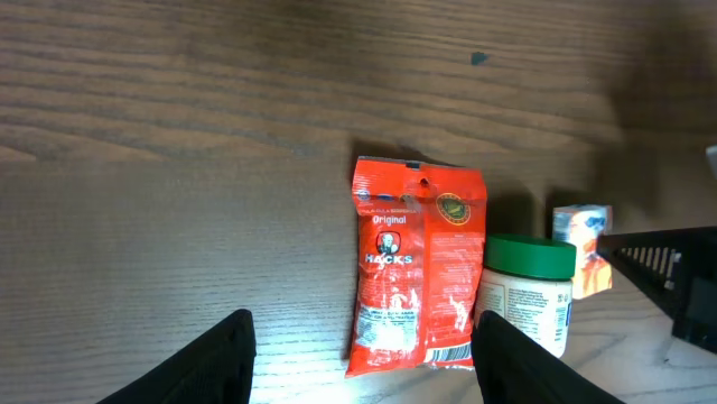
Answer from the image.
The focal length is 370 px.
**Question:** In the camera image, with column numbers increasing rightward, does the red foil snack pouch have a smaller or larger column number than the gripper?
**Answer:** Larger.

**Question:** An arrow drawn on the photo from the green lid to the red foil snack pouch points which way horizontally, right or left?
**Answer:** Left.

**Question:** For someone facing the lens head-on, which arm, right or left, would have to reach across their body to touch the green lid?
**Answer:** Right.

